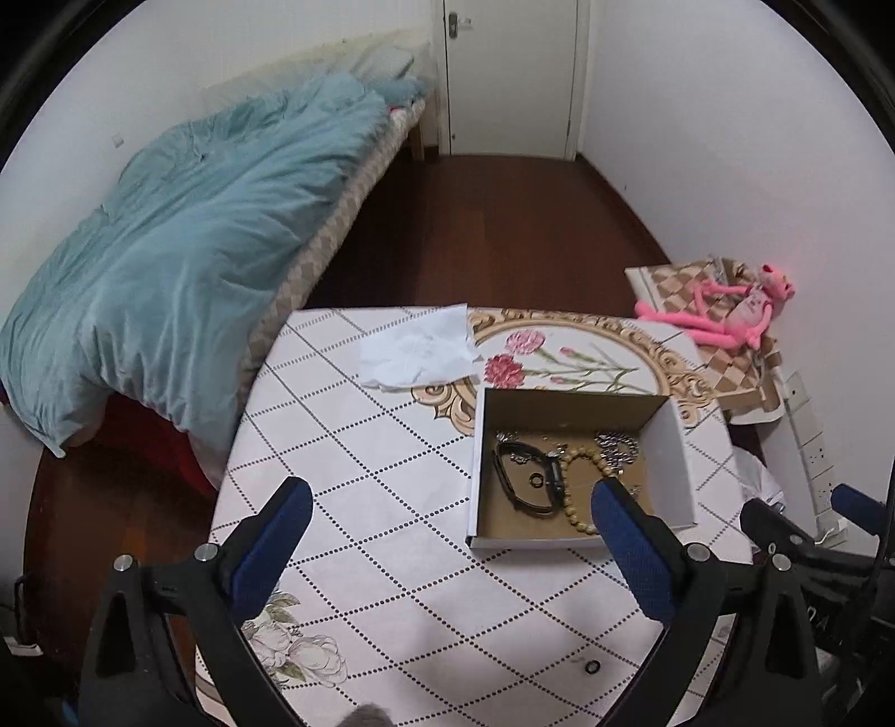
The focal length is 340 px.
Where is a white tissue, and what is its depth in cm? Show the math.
Position in the image: (430, 349)
Edges: (360, 366), (472, 339)
Size in the image = √((472 - 360)² + (366 - 339)²) = 115 px
Real size ≈ 13.1 cm
Distance from the camera = focal length · real size / size in the image = 340 · 13.1 / 115 = 38.7 cm
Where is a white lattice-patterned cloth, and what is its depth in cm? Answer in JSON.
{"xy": [384, 609], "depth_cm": 23.7}
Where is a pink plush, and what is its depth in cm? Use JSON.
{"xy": [710, 334], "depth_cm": 67.4}
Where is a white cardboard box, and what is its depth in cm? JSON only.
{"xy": [502, 410], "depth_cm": 30.0}
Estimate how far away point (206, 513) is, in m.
0.685
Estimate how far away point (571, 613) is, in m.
0.227
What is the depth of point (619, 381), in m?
0.360
